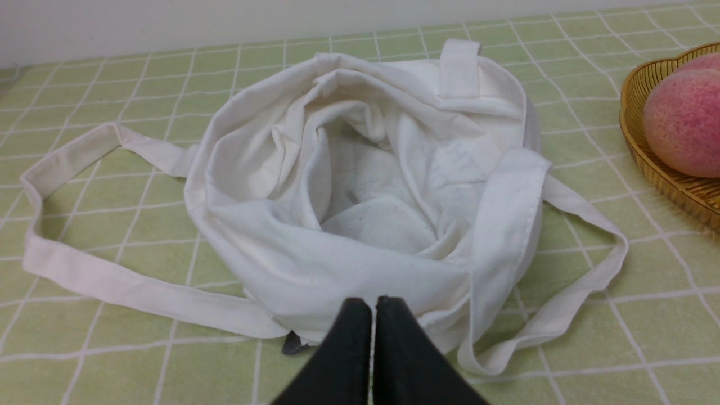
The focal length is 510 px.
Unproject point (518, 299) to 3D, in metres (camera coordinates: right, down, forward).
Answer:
(0.088, 0.051, 0.285)

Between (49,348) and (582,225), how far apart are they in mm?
321

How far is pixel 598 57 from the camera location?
47.3 centimetres

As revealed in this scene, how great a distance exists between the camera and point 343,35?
1.810 feet

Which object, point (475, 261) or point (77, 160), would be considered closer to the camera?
point (475, 261)

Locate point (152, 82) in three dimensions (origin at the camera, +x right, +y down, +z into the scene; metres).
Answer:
(-0.206, -0.124, 0.501)

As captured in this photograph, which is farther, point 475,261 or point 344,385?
point 475,261

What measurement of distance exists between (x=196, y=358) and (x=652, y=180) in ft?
0.983

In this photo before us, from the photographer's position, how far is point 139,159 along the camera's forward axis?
0.401 metres

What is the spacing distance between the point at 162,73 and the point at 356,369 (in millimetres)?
502

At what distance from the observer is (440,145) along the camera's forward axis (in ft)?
1.124

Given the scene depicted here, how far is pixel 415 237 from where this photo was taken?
30.9cm

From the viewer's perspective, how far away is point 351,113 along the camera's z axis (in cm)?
33.4

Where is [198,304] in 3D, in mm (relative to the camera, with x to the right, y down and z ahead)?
(-92, 54, 289)

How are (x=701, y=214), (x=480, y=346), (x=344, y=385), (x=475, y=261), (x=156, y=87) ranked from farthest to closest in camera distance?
(x=156, y=87)
(x=701, y=214)
(x=480, y=346)
(x=475, y=261)
(x=344, y=385)

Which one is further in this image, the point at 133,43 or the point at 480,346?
the point at 133,43

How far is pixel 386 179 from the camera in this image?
35.3 centimetres

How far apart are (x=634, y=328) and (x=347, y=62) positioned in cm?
22.0

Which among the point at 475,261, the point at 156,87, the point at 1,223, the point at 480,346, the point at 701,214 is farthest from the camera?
the point at 156,87

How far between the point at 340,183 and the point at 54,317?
0.621 ft

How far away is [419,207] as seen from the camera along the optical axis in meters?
0.322

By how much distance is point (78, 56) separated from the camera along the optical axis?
55.1 cm

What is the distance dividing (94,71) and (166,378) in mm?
393
